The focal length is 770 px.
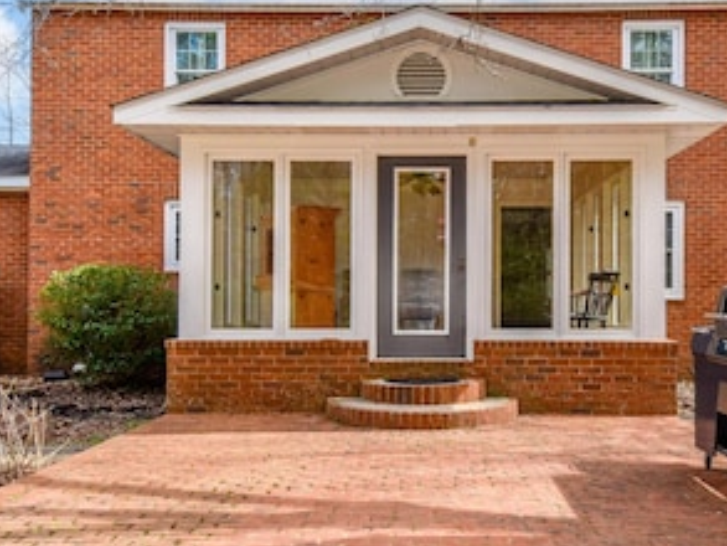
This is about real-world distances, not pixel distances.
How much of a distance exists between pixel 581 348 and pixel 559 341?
0.27 metres

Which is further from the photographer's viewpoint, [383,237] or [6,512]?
[383,237]

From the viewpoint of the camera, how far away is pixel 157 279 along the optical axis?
37.3 ft

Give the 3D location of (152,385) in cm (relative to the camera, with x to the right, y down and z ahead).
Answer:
(-308, 168, 1124)

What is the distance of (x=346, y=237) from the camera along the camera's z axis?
9.17 meters

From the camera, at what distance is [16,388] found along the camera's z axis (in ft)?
37.8

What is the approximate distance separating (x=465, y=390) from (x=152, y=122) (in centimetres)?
454

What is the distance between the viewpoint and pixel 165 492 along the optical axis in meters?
5.06

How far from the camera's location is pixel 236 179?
9291 mm

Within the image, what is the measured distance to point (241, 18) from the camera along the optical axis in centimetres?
1434

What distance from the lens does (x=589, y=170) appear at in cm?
921

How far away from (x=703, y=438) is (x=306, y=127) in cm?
530

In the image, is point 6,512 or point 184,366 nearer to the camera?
point 6,512

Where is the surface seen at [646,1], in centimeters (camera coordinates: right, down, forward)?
(492, -466, 1366)

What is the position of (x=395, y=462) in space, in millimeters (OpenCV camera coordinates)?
(259, 1517, 5962)

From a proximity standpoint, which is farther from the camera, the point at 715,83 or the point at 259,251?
the point at 715,83

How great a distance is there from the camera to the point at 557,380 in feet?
28.6

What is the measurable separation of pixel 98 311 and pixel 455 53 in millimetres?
5862

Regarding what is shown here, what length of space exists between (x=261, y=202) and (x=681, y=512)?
6.15 metres

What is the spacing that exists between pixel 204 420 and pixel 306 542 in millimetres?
4511

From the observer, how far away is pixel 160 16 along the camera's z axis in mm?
14244

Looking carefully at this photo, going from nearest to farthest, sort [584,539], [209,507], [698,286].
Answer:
[584,539] → [209,507] → [698,286]

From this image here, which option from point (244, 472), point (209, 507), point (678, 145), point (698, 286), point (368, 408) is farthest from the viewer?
point (698, 286)
